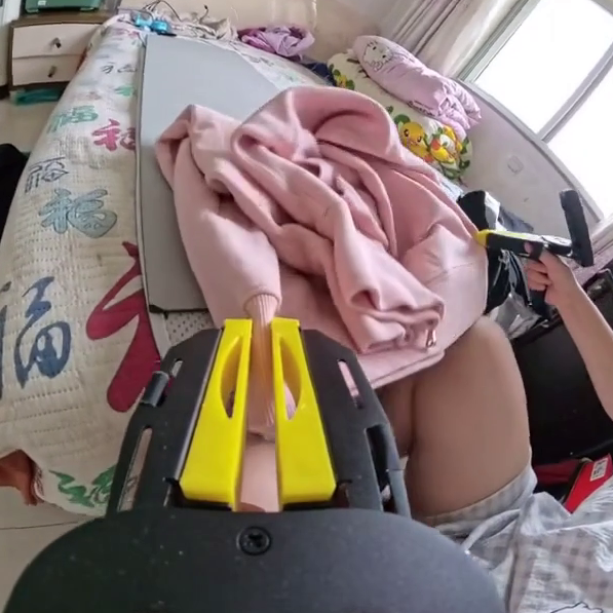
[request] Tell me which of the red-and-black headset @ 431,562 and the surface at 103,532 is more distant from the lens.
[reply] Red-and-black headset not visible.
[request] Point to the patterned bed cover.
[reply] 64,273
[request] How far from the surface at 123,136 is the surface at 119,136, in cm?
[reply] 0.6
